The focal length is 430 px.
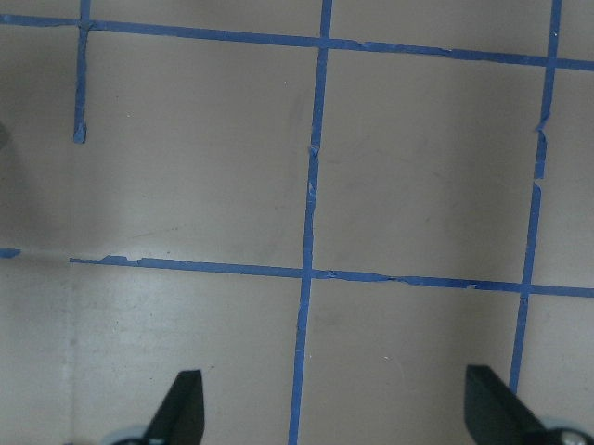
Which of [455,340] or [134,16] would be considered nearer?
[134,16]

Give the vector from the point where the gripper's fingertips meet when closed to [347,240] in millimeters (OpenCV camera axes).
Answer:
(37, -38, 293)

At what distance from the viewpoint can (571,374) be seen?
47.1cm

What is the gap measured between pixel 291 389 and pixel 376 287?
144 millimetres

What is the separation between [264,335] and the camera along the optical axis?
0.46 metres

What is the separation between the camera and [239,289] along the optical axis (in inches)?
17.90

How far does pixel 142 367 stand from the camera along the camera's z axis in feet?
1.51

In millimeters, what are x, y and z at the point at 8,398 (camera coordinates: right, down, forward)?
(-318, 194, 460)

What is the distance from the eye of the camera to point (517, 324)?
18.28 inches

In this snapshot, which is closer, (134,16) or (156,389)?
(134,16)

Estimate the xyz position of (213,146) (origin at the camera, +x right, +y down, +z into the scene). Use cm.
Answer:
(-9.1, -7.6, 44.1)

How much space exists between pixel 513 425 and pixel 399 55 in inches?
15.57

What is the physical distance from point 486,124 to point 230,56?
27.2 centimetres

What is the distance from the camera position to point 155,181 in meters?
0.44

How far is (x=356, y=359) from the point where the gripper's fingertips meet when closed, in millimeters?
321

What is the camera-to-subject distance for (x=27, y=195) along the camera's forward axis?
1.448ft

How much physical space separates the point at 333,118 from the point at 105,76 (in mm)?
235

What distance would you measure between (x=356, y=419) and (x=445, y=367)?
11.2 cm

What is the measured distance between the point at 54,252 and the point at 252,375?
0.25m

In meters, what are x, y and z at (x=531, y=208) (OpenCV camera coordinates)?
(0.242, -0.012, 0.453)

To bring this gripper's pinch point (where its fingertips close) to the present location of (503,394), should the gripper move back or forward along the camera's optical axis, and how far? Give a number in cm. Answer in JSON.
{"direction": "back", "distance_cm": 3.6}

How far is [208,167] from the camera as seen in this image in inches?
17.43

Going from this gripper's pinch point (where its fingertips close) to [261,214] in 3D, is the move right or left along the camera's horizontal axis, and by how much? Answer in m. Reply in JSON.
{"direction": "left", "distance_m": 0.054}

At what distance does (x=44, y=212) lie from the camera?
44.3 centimetres
